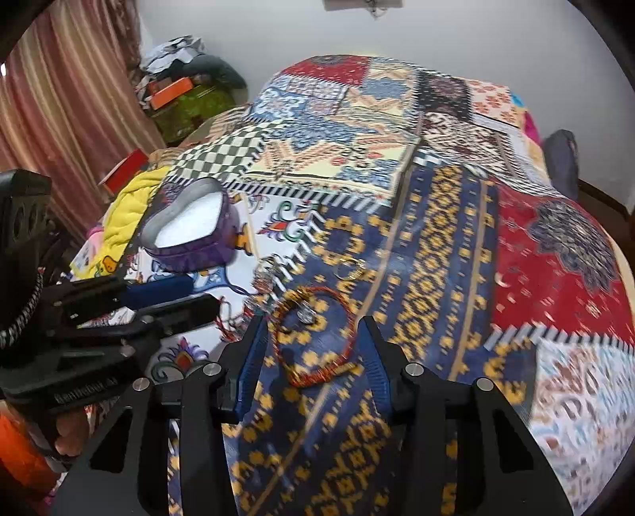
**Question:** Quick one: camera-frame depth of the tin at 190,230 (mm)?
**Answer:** ~208 mm.

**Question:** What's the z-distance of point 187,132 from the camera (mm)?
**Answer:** ~1330 mm.

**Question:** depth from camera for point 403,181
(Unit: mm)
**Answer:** ~187 mm.

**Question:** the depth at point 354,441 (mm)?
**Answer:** ~110 mm.

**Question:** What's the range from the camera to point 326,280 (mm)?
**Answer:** ~181 mm.

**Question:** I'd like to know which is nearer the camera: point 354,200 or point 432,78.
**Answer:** Point 354,200.

